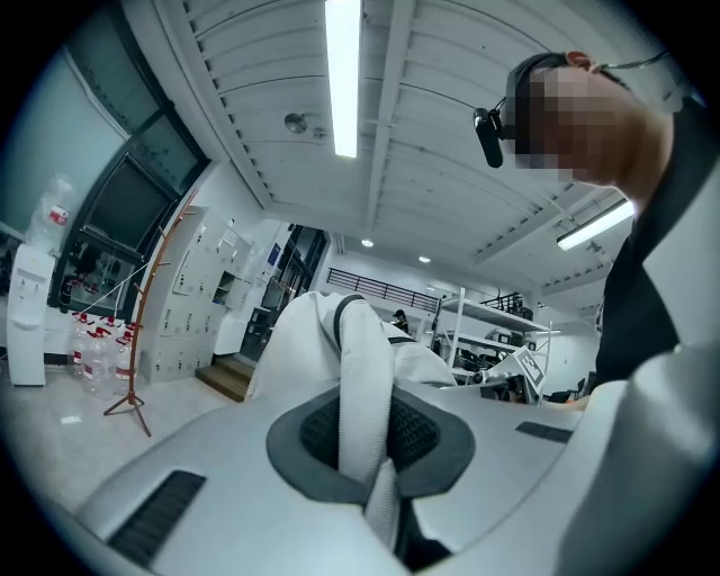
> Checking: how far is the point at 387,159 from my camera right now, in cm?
approximately 155.0 cm
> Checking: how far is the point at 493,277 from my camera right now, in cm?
approximately 261.0 cm
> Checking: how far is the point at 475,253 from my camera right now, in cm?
approximately 263.1 cm
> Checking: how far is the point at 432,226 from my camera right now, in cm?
approximately 238.9 cm
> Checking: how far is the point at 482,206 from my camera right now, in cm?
approximately 169.6 cm
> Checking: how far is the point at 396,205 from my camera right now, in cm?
approximately 220.8 cm
